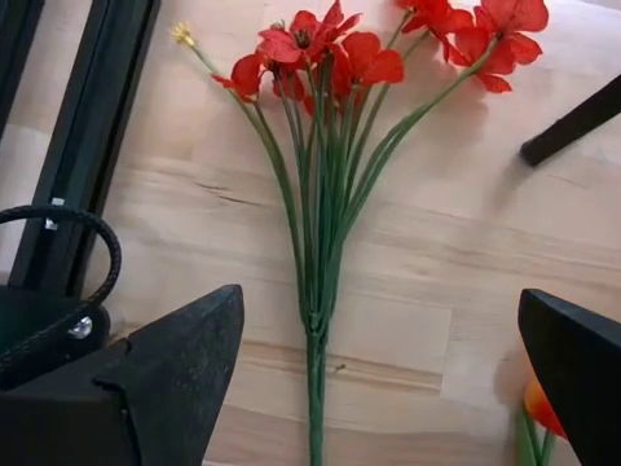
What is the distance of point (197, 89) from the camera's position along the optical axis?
0.710ft

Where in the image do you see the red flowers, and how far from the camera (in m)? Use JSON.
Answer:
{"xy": [320, 78], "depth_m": 0.198}

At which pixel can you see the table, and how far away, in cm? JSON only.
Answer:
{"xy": [606, 259], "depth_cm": 20.1}

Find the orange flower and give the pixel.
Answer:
(541,413)

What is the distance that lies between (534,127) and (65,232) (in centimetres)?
23.1

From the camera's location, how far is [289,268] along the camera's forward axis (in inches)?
8.02

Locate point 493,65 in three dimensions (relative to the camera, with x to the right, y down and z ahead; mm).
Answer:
(88, -81, 194)

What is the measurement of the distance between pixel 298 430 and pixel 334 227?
0.10m

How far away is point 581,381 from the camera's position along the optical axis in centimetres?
7.7

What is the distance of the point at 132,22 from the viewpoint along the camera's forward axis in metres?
0.20

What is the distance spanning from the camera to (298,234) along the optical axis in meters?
0.21

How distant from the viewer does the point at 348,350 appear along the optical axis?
198mm

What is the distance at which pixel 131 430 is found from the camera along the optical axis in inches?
2.49

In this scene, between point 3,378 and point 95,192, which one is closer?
point 3,378

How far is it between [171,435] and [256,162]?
0.504ft

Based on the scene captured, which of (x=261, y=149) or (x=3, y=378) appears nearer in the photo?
(x=3, y=378)

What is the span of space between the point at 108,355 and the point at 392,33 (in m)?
0.21

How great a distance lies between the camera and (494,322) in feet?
0.65

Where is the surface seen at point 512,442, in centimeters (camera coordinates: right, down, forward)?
(9.7, 10.0, 19.0)
